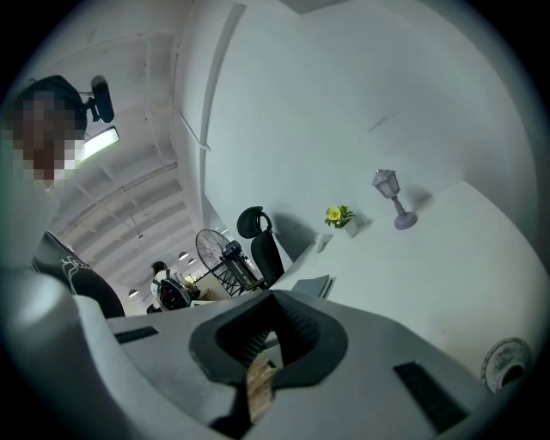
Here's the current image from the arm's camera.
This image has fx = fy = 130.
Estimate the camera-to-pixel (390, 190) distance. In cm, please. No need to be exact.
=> 28
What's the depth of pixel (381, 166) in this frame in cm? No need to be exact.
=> 36
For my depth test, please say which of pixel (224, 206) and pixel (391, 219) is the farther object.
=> pixel (224, 206)
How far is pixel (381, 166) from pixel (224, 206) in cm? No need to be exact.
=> 157
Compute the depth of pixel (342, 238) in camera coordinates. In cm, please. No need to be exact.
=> 54
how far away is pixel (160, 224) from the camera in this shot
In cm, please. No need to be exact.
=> 344
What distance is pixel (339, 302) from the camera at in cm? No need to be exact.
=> 26
